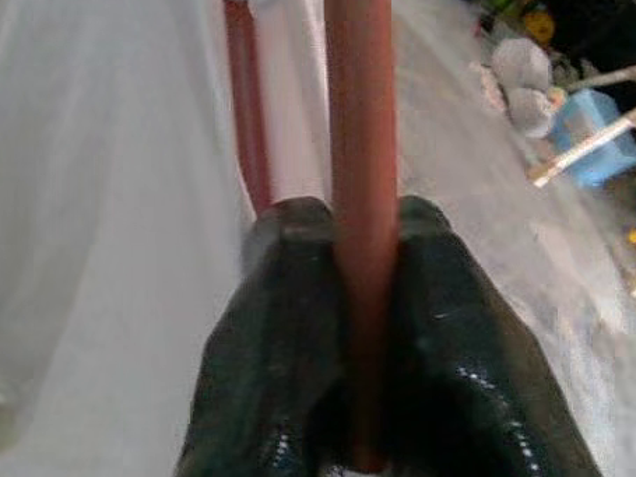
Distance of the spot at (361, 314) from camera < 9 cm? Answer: Yep
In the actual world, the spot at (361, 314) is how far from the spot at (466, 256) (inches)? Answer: Around 1.0 in, point to point.
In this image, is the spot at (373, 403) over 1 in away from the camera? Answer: Yep
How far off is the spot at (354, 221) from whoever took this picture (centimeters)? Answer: The depth is 6.7 cm.
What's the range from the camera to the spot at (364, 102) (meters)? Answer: 0.068 m or so.
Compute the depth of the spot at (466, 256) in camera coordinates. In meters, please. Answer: Estimated at 0.086 m.
